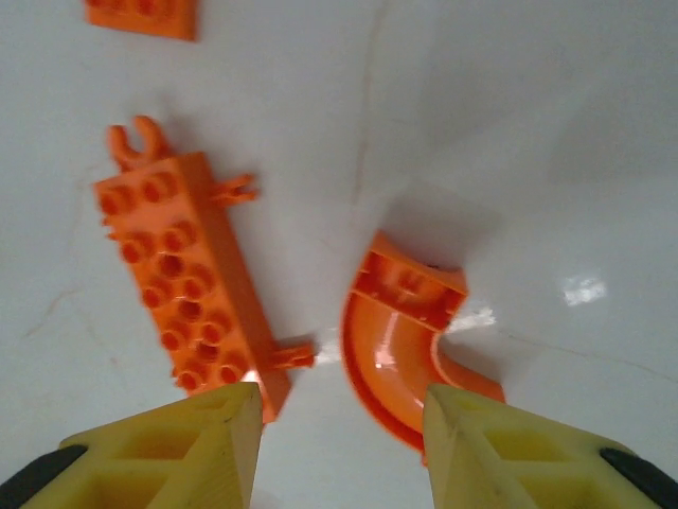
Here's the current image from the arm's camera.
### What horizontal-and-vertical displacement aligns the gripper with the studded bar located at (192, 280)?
Left by 49 millimetres / up by 4 millimetres.

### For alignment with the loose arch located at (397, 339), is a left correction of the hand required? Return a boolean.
False

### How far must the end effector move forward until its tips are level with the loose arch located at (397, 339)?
40 millimetres.

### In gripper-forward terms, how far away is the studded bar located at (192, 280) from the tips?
47 millimetres.

